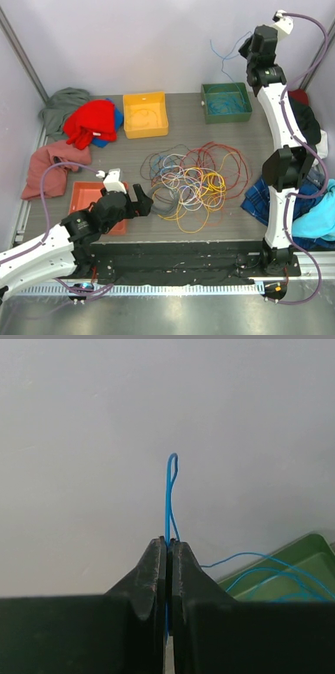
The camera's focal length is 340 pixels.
Find the depth of pixel x=179, y=465. (in metres) Answer in a sentence.
Its depth is about 0.305 m.
Pixel x=207, y=644 vs pixel x=156, y=435, which is nearer the lens? Answer in a sentence.
Pixel x=207, y=644 sits closer.
Which of the two, pixel x=227, y=562 or pixel x=202, y=468, is further from the camera? Answer in a sentence.
That would be pixel x=227, y=562.
Ranking pixel x=143, y=508 and pixel x=70, y=416 by distance from the camera, which comes out farther? Answer in a sentence.
Pixel x=143, y=508 is the farther one.
